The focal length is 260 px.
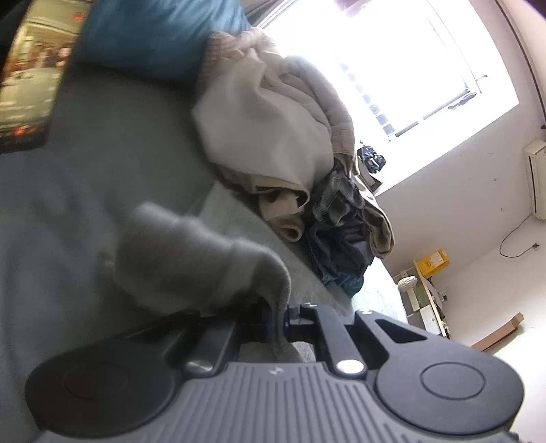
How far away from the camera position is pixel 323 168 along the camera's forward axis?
430 millimetres

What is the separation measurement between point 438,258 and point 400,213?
534 mm

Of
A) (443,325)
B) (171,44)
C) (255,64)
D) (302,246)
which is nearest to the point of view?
(171,44)

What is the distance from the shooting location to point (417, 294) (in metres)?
1.797

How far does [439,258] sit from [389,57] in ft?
6.068

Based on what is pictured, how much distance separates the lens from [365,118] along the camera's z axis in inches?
79.11

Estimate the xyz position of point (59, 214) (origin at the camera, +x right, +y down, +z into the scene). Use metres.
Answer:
(-0.171, -0.015, 0.149)

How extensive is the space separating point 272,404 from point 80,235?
0.193 meters

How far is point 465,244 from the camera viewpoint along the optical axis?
6.415 feet

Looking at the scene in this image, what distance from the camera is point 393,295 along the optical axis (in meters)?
1.101

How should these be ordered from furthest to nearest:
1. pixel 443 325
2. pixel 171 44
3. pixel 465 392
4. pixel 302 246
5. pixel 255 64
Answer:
pixel 443 325 → pixel 302 246 → pixel 255 64 → pixel 171 44 → pixel 465 392

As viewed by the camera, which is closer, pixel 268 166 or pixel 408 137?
pixel 268 166

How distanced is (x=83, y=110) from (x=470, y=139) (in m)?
2.394

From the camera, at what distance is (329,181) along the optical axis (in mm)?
405

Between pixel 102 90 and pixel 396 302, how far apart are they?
1.297 m

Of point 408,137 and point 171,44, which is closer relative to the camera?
point 171,44

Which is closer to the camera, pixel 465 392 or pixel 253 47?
pixel 465 392

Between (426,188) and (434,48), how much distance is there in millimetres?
1428

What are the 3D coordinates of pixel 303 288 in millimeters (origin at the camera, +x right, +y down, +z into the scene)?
(43, 81, 372)

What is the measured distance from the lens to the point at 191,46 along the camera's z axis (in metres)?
0.308

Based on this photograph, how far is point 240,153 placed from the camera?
35.5 centimetres

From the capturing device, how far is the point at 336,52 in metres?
1.732

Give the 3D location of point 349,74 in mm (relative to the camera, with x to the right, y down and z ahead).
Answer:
(649, -1390, 1834)
